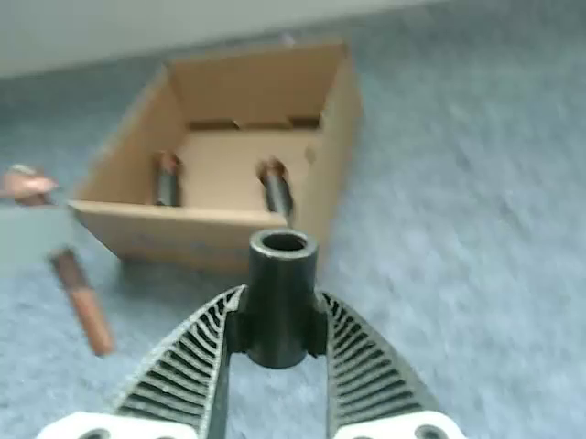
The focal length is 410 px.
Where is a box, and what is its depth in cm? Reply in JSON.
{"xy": [229, 112], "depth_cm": 32.9}
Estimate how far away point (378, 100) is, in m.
0.315
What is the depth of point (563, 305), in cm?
18.1
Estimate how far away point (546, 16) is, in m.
0.322
